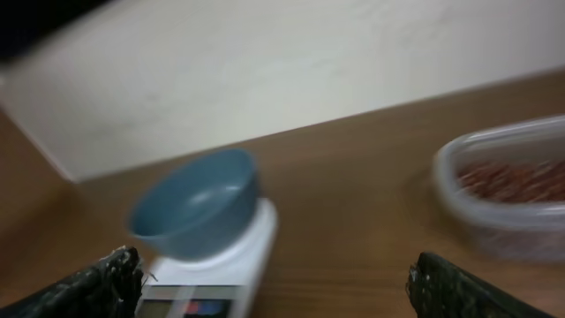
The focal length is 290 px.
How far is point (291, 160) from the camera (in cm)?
53.9
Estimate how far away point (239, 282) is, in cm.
30.3
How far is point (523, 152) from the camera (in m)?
0.271
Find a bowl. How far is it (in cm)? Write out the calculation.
Position in the image: (208, 222)
Edges: (150, 245), (256, 169)
Size in the image = √((256 − 150)² + (245 − 169)²) = 130 px
Physical size ≈ 13.5 cm
Distance from the camera = focal length × physical size ÷ size in the image = 290 × 13.5 ÷ 130 = 30.1 cm
